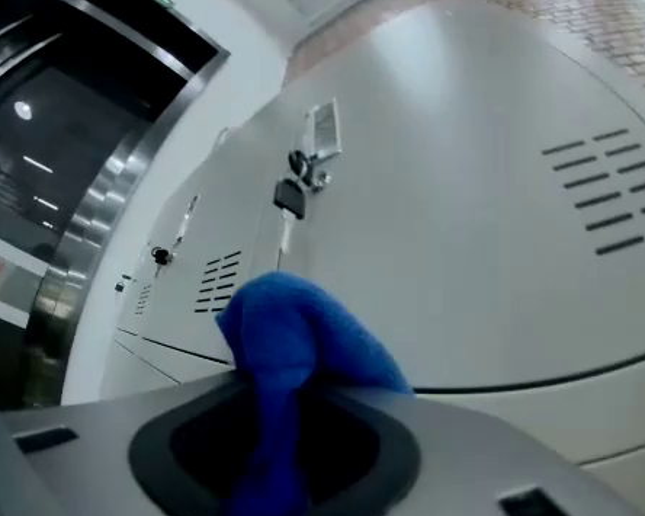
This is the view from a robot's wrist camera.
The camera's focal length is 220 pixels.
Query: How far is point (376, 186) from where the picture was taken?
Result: About 13.9 centimeters.
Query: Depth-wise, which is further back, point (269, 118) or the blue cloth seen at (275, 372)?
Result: I'd go with point (269, 118).
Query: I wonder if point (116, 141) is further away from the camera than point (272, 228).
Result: yes
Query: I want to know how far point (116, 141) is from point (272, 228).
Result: Close to 111.9 centimeters.
